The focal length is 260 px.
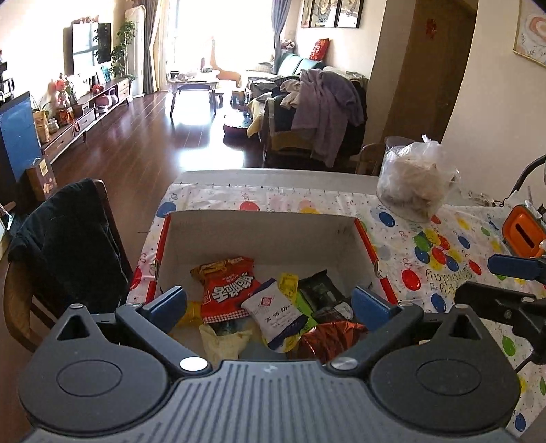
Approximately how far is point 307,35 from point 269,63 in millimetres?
927

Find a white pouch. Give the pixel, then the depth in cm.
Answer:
(277, 312), 31.1 cm

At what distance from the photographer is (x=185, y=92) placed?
323.2cm

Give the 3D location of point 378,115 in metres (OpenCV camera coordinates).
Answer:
(0.962, -0.977, 2.082)

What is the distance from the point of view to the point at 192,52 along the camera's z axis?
3.59 meters

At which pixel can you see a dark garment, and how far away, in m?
(63, 245), 0.417 m

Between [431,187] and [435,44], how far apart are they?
2.27 meters

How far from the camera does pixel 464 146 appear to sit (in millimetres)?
1044

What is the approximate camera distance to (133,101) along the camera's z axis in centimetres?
357.3

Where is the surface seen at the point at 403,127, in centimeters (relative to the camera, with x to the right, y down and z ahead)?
(129.0, -92.9, 219.2)

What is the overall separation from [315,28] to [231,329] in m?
3.88

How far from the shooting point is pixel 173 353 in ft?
0.20

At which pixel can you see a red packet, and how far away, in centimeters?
(228, 290), 33.5 centimeters

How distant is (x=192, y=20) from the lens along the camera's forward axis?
3.28 meters

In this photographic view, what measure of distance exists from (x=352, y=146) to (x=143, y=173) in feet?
5.94

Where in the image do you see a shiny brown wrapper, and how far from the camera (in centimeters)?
(329, 338), 26.8 centimeters

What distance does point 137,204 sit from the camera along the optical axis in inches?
65.67

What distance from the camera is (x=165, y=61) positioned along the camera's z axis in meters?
3.63

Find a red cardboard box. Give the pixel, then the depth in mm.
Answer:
(266, 235), 386 mm

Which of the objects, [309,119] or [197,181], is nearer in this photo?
[197,181]

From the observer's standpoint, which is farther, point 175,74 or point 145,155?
point 175,74

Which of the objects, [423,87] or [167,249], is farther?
[423,87]

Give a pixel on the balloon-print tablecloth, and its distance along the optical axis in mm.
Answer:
(444, 259), 494 mm
